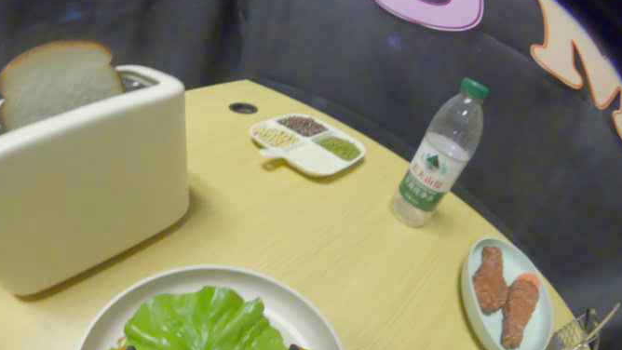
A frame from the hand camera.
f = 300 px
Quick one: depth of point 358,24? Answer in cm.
54.1 cm
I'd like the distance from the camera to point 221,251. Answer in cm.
26.9 cm
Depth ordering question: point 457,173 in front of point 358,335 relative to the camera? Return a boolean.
false
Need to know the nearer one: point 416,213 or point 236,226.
point 236,226
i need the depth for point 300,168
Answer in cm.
39.8 cm
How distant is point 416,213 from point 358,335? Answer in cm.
19.4 cm
